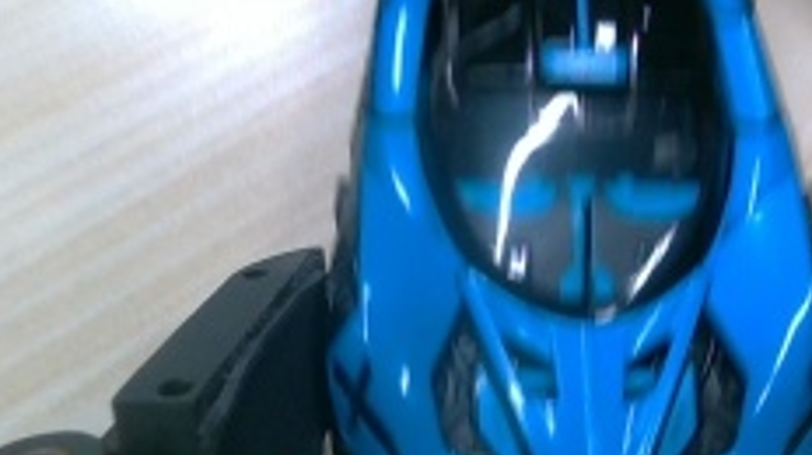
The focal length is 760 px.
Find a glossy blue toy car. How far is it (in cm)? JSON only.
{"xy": [586, 358], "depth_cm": 8.0}
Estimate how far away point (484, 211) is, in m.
0.088
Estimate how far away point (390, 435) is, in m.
0.080
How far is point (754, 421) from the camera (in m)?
0.080
